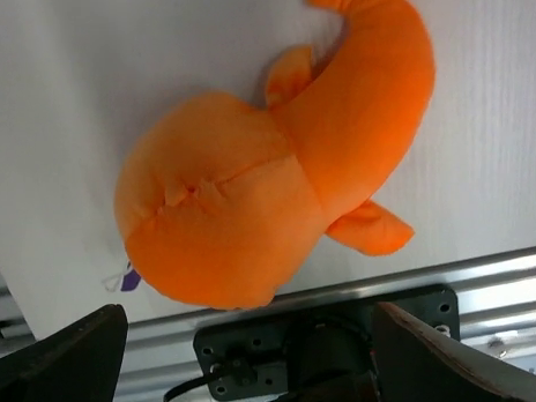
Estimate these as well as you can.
If the jaws kept going straight ahead, would they pass within 0.025 m of the orange shark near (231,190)? Format: JSON -> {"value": true}
how much further forward from the fingertips to the orange shark
In meters, please. A rough figure will do. Format: JSON -> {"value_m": 0.07}
